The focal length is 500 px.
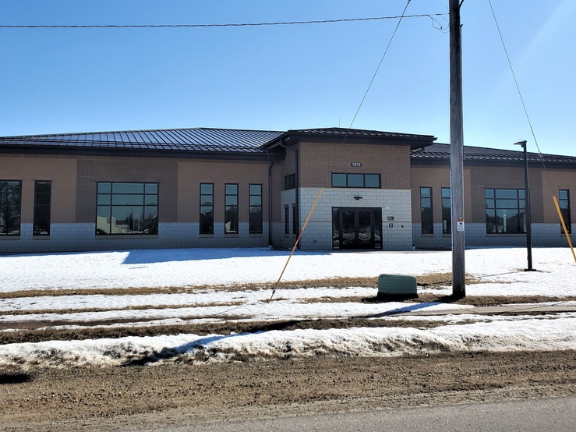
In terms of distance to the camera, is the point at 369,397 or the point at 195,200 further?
the point at 195,200

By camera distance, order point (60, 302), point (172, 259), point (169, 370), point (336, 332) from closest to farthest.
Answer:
point (169, 370), point (336, 332), point (60, 302), point (172, 259)

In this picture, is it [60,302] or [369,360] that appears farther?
[60,302]

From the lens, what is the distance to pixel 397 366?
6494mm

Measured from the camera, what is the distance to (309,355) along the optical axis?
271 inches

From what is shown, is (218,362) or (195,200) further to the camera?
(195,200)

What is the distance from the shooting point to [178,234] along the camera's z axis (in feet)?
89.4

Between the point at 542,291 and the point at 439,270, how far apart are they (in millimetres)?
4409

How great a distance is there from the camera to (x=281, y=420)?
4.71 m

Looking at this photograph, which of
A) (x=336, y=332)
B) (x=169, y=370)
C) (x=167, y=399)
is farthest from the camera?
(x=336, y=332)

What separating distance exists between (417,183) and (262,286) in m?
20.7

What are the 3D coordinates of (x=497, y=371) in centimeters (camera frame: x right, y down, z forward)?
(253, 188, 637)

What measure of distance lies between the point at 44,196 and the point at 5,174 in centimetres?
213

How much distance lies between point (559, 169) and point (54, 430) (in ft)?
118

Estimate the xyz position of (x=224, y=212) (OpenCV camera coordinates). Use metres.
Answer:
(-3.57, -0.21, 28.15)

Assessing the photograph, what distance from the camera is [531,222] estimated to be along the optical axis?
33.6m

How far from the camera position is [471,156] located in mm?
32291

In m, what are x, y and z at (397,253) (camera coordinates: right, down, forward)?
(5.22, 1.75, 24.64)

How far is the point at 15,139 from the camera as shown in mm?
25403

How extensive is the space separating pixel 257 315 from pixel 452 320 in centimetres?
343

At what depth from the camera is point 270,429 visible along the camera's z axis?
450 cm

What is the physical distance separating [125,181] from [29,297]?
53.6 feet

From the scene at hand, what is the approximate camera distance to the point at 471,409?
16.7ft
